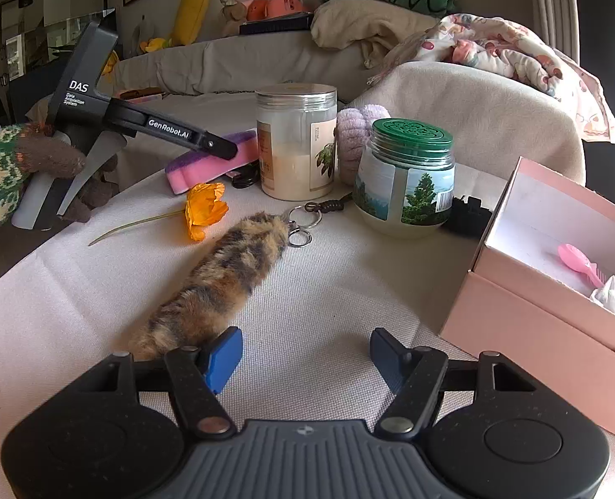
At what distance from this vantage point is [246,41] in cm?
109.4

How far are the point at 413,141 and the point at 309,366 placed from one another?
6.44 inches

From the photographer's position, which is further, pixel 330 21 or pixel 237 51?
pixel 237 51

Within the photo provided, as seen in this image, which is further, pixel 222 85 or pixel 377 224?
pixel 222 85

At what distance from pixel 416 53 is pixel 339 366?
1.848ft

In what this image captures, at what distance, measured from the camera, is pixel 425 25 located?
718 mm

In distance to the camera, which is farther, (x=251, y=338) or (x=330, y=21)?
(x=330, y=21)

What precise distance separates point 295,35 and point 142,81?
1.164m

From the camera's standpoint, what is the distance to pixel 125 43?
172.4 cm

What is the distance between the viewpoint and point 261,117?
0.258 m

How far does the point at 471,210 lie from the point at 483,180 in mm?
123

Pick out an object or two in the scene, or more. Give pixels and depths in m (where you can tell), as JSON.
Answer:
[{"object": "knitted brown toy", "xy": [6, 167]}, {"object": "open pink box", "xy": [551, 271]}, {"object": "orange fabric flower", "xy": [205, 209], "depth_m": 0.244}, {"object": "green-lidded jar", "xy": [405, 176], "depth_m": 0.210}]

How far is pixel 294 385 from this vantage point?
14.6 centimetres

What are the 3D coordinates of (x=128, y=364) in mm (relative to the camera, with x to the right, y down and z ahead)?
(-51, 32, 74)

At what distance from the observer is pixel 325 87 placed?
0.262 m

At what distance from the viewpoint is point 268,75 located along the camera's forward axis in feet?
3.662

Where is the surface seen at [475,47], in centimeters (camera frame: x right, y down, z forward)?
(29.4, -35.8, 40.0)

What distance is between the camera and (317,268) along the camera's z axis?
0.708 feet
